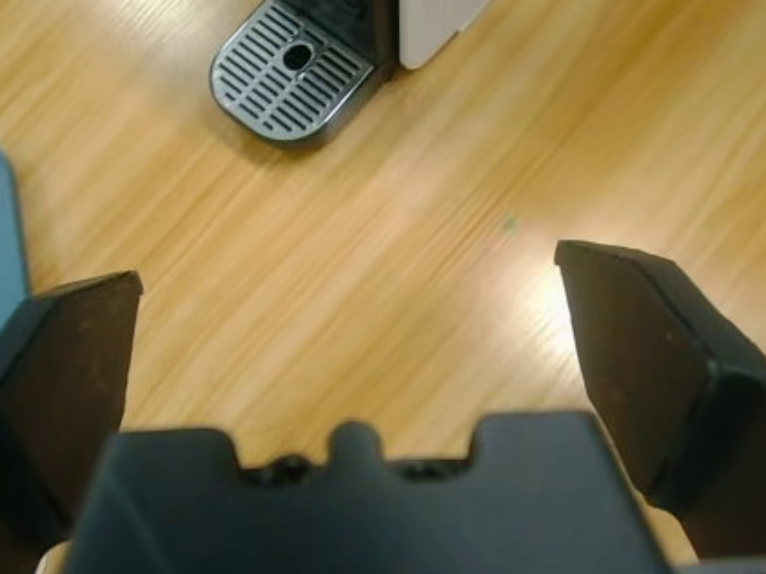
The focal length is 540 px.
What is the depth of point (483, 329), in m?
0.303
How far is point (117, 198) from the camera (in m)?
0.339
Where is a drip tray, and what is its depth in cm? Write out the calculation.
Position in the image: (285, 77)
Opposite edges: (251, 130), (322, 31)
Size in the image = √((322 − 251)² + (130 − 31)²) = 122 px
Actual size ≈ 7.4 cm
Depth = focal length × actual size ÷ size in the image = 540 × 7.4 ÷ 122 = 32.8 cm
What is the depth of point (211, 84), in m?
0.320
